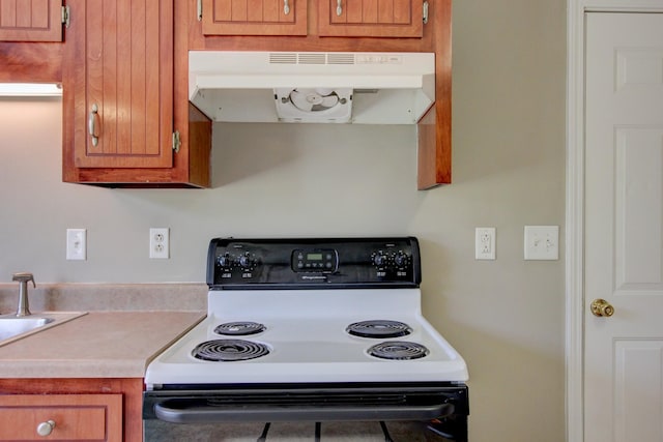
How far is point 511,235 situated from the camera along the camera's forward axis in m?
1.52

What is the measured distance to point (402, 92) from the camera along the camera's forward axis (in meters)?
1.33

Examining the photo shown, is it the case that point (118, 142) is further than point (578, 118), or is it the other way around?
point (578, 118)

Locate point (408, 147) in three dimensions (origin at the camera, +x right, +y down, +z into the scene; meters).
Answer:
(0.30, -0.29, 1.52)

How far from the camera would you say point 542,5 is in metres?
1.51

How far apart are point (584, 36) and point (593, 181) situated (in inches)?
21.6

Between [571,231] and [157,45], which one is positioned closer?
[157,45]

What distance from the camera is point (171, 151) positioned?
4.00 ft

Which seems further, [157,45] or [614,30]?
[614,30]

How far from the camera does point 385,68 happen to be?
3.72 feet

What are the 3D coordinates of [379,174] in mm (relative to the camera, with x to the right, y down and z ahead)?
(187, -181, 1519)

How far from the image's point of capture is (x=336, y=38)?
47.1 inches

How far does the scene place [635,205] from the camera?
1.48m

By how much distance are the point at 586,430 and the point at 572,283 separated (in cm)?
56

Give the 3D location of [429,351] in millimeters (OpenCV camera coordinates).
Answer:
(262, 349, 1047)

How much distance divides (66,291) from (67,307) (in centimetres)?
6

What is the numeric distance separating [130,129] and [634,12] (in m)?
1.85

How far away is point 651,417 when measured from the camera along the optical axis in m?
1.48

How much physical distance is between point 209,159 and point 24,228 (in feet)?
2.50

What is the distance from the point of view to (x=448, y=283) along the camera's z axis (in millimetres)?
1515

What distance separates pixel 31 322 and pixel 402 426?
1.32 metres
